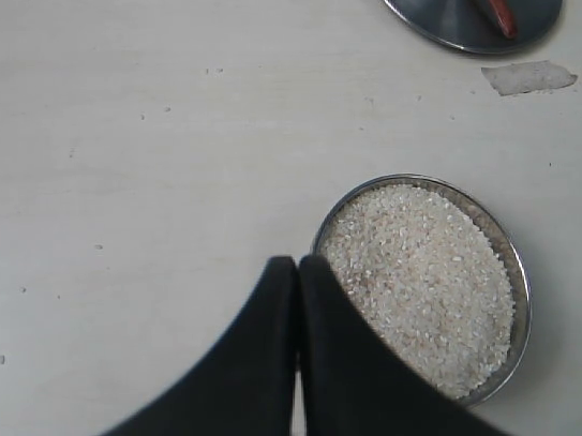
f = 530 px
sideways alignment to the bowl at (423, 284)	8.3 centimetres to the right.
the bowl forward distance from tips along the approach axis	18.5 centimetres.
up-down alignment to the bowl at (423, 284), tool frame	12.2 centimetres down.
